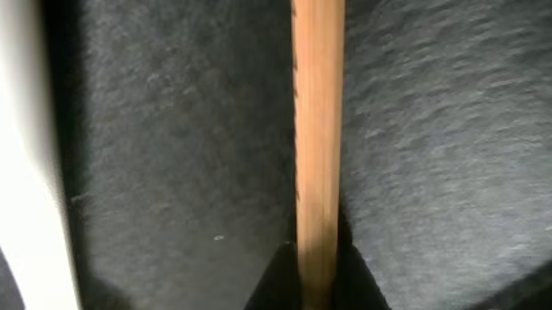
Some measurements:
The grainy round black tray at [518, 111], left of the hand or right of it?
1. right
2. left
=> 1
